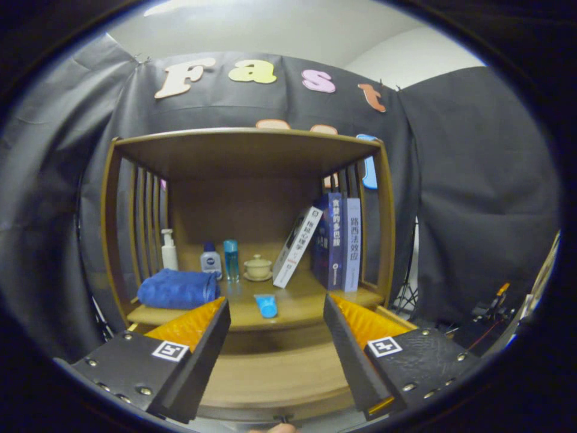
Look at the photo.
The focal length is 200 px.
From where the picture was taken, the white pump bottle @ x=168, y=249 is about 18.2 inches away.
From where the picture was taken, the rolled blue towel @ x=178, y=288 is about 12.4 inches away.
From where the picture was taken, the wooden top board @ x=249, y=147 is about 14.6 inches away.
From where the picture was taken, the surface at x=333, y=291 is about 16.9 inches away.
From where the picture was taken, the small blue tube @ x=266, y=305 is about 12.6 inches away.
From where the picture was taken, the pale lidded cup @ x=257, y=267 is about 20.2 inches away.
